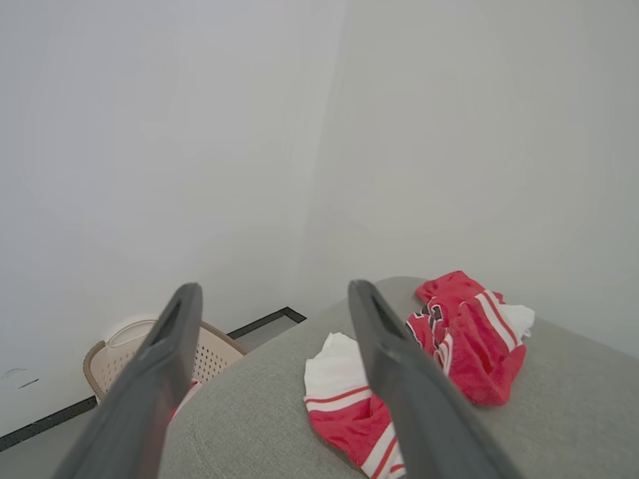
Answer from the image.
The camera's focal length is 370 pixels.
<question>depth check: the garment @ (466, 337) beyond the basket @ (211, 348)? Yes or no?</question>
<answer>no</answer>
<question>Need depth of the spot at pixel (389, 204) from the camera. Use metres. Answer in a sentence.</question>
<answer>The distance between the lens and the spot at pixel (389, 204) is 0.818 m.</answer>
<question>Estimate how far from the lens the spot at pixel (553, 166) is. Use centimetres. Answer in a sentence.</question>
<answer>The spot at pixel (553, 166) has a depth from the camera of 64.3 cm.</answer>
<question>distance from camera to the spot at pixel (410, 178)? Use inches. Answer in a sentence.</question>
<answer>The z-distance from the camera to the spot at pixel (410, 178) is 30.7 in.</answer>
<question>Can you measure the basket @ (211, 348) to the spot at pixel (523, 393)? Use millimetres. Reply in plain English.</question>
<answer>Straight-line distance, the basket @ (211, 348) to the spot at pixel (523, 393): 565 mm.</answer>
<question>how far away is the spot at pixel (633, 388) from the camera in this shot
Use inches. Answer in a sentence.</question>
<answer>The range from the camera to the spot at pixel (633, 388) is 15.5 in.</answer>
